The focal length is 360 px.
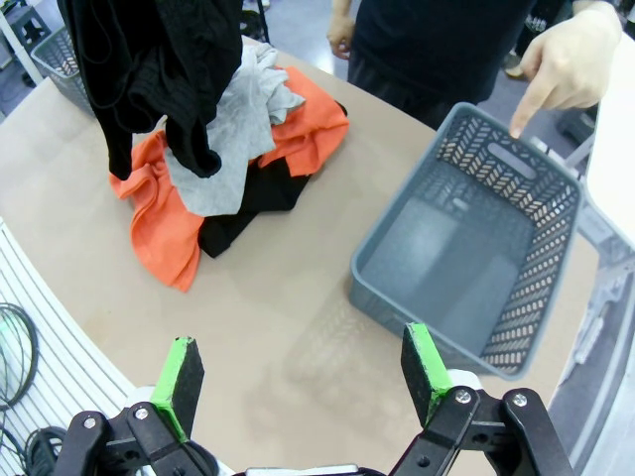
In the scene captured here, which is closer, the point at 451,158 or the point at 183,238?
the point at 183,238

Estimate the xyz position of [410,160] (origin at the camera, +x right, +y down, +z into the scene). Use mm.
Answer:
(146, -135, 552)

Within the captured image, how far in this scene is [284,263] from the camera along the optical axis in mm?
482

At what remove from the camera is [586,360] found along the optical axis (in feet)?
4.214

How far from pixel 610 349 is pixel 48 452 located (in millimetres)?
2116

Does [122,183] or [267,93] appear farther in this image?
[122,183]

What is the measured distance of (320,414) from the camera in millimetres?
412

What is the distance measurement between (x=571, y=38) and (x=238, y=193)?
42.2cm

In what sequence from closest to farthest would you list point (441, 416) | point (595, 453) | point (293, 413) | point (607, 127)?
point (441, 416) → point (293, 413) → point (607, 127) → point (595, 453)

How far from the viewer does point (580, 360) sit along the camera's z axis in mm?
1252

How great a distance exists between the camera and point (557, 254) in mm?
394

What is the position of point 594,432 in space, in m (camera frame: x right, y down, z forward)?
(1.288, 0.875, 1.150)

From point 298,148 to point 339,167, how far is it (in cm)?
7.8

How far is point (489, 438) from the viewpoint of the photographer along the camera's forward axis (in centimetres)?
8.6

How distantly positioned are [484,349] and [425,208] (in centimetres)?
22.0

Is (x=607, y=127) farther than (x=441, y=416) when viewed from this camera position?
Yes

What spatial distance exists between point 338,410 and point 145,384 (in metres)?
0.253

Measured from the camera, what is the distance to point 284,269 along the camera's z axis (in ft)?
1.570

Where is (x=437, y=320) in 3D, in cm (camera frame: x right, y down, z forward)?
(15.8, 10.1, 45.8)

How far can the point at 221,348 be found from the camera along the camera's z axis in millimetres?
436

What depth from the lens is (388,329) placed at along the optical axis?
445 millimetres

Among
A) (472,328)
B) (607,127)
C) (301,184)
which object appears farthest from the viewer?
(607,127)

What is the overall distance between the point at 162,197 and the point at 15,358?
509 mm
